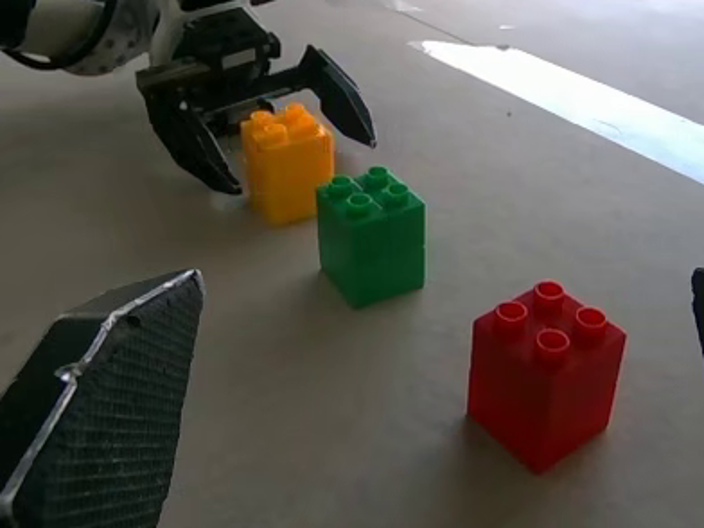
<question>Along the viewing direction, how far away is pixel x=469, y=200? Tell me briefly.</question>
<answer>About 0.330 metres from the camera.</answer>
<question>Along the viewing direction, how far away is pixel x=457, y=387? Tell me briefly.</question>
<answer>About 0.236 metres from the camera.</answer>
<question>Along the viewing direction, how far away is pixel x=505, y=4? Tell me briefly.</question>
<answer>About 0.585 metres from the camera.</answer>
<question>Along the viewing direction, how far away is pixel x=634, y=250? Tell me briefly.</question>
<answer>About 0.290 metres from the camera.</answer>
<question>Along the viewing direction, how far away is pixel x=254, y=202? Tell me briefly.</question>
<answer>About 0.331 metres from the camera.</answer>
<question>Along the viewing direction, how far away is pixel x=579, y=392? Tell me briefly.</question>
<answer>About 0.197 metres from the camera.</answer>
